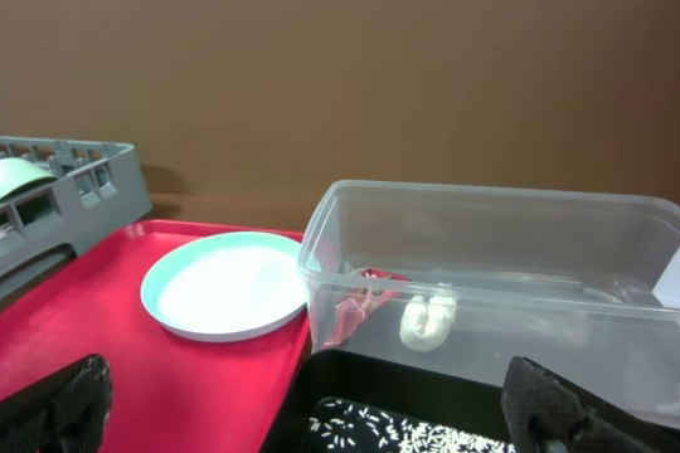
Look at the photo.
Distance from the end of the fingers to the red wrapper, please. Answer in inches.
7.5

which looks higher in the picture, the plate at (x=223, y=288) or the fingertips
The plate at (x=223, y=288).

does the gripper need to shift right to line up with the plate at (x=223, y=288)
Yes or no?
No.

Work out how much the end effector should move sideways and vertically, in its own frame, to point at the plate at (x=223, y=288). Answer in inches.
3.6 to the left, 6.8 down

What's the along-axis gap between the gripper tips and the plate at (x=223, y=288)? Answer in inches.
11.8

